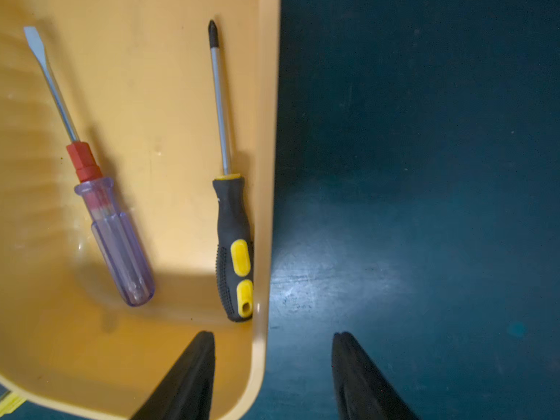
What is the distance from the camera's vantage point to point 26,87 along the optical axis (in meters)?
0.13

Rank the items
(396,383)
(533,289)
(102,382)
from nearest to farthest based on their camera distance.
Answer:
(102,382) → (533,289) → (396,383)

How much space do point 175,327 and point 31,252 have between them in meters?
0.10

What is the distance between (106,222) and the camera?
14.6 cm

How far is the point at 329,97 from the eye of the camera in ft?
0.47

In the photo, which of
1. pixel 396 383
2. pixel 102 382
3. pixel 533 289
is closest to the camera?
pixel 102 382

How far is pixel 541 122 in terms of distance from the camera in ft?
0.45

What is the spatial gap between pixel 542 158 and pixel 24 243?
299 mm

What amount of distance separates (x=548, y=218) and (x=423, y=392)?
13.0 cm

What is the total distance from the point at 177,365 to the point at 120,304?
0.13 meters

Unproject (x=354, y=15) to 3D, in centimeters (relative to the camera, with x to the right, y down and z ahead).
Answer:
(3.9, -9.7, 13.3)

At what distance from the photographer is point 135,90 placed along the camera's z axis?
14.6 centimetres

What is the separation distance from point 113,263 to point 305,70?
0.16 m

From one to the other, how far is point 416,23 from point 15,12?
8.64 inches

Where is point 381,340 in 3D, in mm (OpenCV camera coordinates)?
(69, 83, 174)

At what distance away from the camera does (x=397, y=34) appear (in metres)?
0.13

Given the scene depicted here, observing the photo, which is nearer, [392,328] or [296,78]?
[296,78]

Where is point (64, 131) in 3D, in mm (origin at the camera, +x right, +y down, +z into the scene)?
(-141, -48, 150)

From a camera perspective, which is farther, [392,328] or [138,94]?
[392,328]

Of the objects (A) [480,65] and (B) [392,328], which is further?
(B) [392,328]

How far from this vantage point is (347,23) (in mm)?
134

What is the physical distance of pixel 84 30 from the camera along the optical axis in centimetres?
14.0

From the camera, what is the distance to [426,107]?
141 mm
